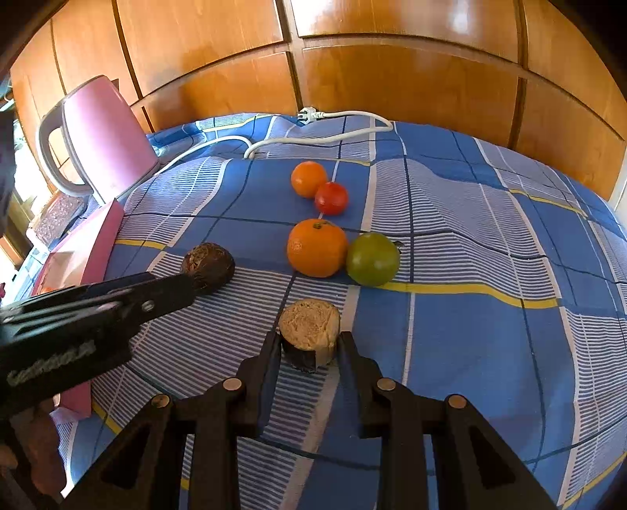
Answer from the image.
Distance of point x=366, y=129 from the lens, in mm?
218 mm
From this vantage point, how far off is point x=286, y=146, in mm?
277 mm
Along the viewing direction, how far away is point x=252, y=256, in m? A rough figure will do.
0.18 m
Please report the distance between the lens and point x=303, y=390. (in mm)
113 mm
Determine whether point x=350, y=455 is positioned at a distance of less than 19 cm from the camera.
Yep
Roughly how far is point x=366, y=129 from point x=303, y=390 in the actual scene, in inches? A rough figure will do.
10 in
